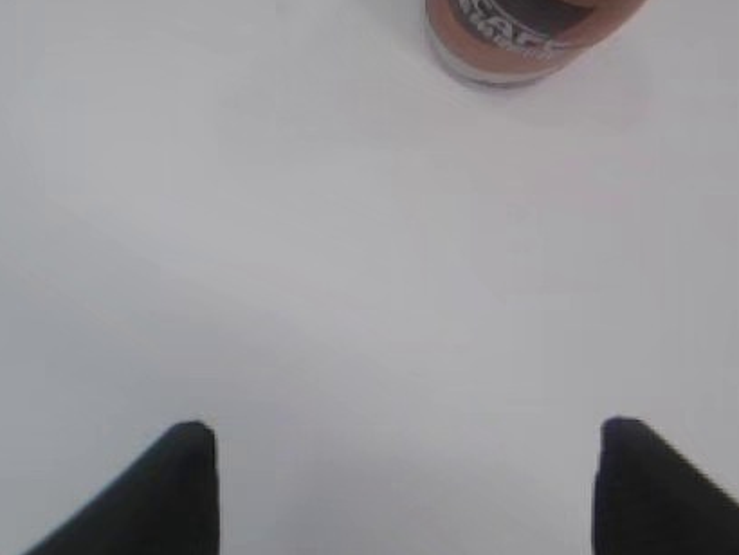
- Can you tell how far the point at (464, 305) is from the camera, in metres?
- Depth: 0.307 metres.
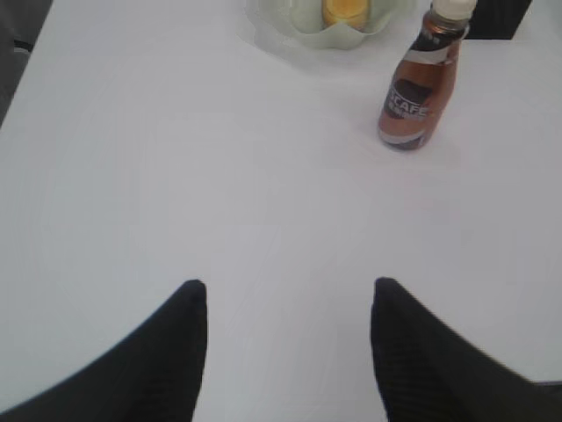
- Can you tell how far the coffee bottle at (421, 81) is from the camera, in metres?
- Depth: 0.375 metres.
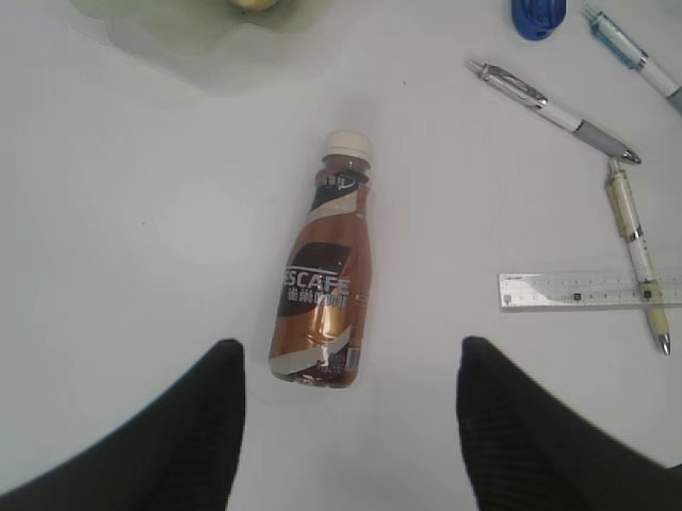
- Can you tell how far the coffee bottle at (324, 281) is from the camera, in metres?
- Depth: 0.316 metres.
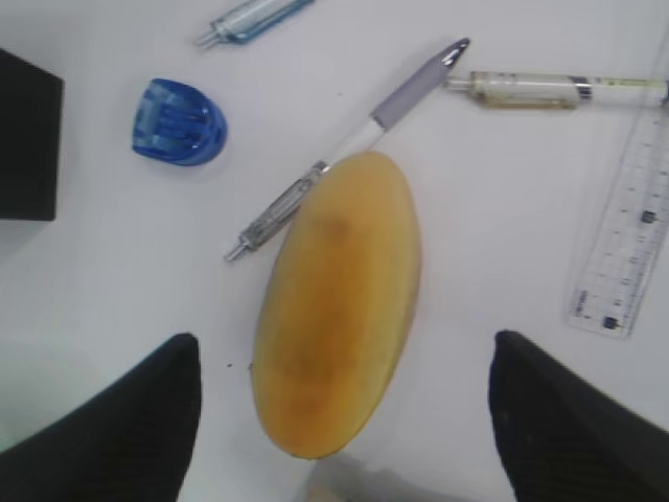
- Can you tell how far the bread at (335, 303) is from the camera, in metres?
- Depth: 0.182 metres.
